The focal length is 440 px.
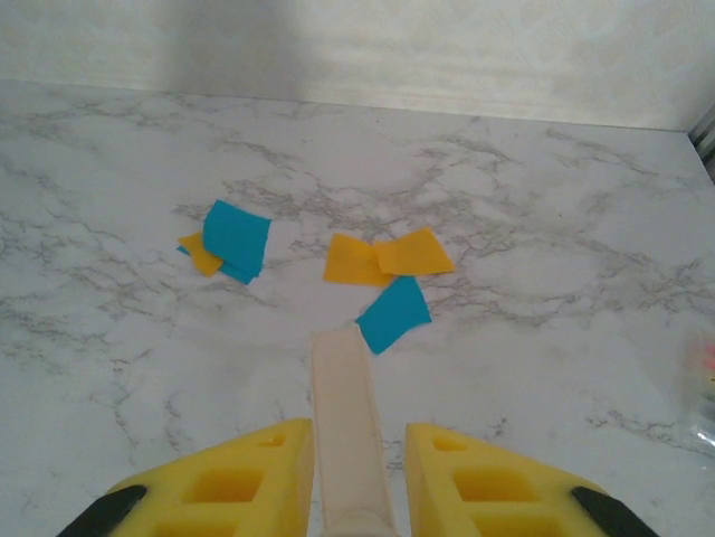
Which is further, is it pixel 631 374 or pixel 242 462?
pixel 631 374

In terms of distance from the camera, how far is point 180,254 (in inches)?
15.08

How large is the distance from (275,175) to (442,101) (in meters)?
0.209

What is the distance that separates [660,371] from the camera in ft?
1.157

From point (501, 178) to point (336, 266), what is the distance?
0.667ft

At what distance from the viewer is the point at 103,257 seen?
37.7 centimetres

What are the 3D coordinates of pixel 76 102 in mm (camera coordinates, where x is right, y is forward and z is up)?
(-307, 476, 186)

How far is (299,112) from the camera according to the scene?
0.491m

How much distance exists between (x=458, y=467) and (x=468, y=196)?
39.7cm

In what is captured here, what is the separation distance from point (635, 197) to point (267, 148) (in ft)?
1.267

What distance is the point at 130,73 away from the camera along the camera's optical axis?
476 mm

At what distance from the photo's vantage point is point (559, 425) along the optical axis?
1.068 ft

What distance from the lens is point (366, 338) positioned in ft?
1.153

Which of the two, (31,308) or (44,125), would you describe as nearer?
(31,308)

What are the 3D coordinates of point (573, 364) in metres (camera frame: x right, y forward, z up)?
(0.174, 0.352, -0.074)

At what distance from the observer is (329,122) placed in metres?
0.485

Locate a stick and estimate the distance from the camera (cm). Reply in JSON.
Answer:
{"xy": [344, 380], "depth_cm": 9.8}

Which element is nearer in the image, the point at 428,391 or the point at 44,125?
the point at 428,391
